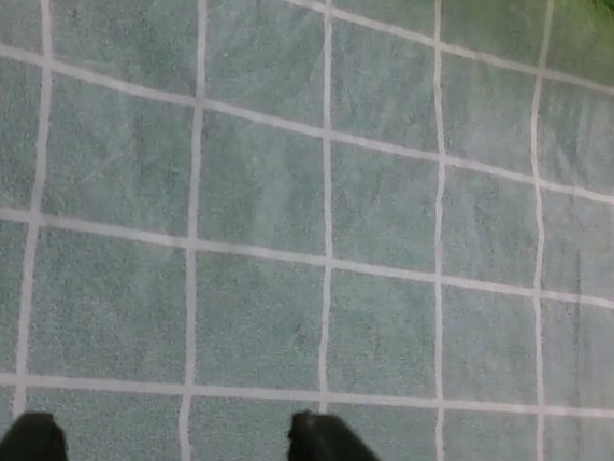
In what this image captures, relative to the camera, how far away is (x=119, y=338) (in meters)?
0.245

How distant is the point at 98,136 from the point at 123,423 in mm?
74

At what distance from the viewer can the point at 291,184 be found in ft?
0.946

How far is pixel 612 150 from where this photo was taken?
1.278ft

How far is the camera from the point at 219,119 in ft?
0.898

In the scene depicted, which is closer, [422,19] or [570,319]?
[422,19]

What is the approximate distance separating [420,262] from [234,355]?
0.079m

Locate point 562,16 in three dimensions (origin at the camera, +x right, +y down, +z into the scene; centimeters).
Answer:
(9.2, -7.8, 37.7)

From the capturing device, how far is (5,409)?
223 millimetres

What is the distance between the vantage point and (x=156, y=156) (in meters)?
0.258

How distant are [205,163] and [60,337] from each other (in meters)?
0.066

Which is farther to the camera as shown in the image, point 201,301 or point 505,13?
point 505,13

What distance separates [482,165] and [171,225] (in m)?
0.129

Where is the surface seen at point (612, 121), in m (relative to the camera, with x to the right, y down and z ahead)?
(0.114, -0.041, 0.391)

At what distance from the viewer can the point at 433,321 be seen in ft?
1.050

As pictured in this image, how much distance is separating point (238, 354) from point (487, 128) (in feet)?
0.431

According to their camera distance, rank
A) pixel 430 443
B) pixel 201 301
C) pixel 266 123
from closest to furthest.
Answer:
pixel 201 301 < pixel 266 123 < pixel 430 443

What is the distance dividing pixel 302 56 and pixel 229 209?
0.185 ft

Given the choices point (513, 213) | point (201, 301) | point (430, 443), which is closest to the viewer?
point (201, 301)

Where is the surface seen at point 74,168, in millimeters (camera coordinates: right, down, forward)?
(-59, -16, 242)

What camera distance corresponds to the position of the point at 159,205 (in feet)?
0.844

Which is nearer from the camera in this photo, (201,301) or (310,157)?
(201,301)

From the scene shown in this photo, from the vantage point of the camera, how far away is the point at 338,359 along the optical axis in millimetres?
292
